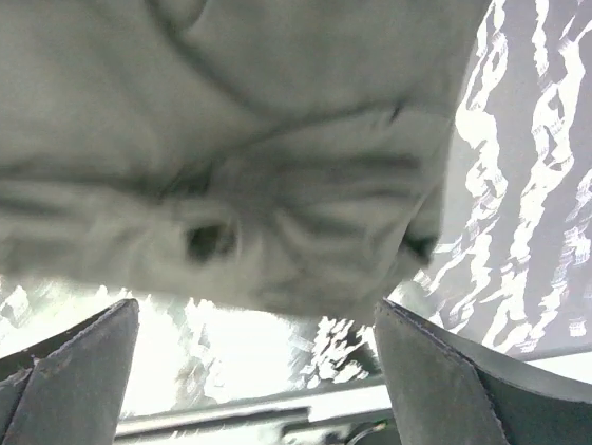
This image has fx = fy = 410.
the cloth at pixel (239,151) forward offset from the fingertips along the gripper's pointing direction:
137 mm
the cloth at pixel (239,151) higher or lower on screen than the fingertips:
Higher
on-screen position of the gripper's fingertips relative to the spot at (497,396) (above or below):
Above
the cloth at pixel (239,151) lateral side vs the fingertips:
Left
